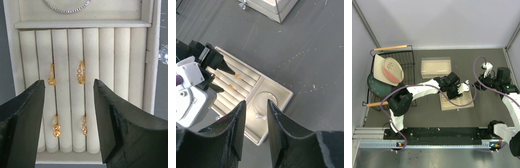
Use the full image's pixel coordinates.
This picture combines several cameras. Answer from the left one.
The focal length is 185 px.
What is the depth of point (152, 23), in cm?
16.2
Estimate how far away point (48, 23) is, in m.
0.173
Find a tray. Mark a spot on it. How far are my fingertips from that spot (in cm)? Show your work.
Where the fingertips would meet: at (68, 85), depth ≈ 14.9 cm
Tray: at (121, 61), depth ≈ 17.9 cm
Forward = object depth - fingertip depth = 17.9 - 14.9 = 3.0 cm
Right of the fingertips ≈ 5.2 cm
Down from the fingertips ≈ -1.9 cm
Distance = √(forward² + right² + down²) = √(3.0² + 5.2² + (-1.9)²) = 6.3 cm
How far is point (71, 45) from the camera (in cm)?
17.9
